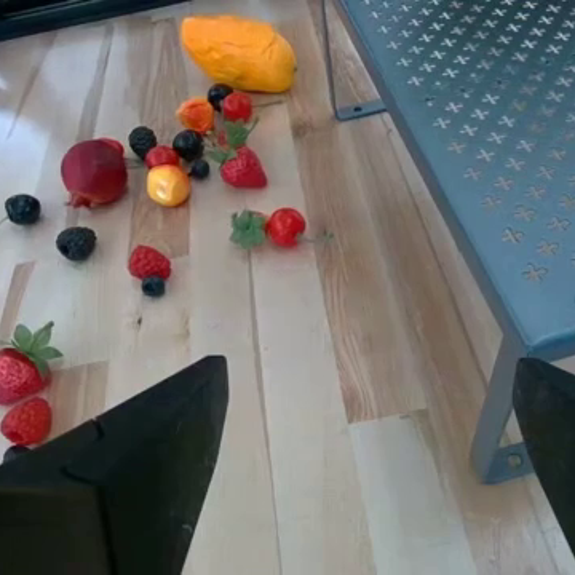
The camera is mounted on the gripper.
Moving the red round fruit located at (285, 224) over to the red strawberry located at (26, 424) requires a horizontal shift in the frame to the left.
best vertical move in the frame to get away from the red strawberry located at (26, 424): up
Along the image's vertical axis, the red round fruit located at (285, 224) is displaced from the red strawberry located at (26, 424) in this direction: up.
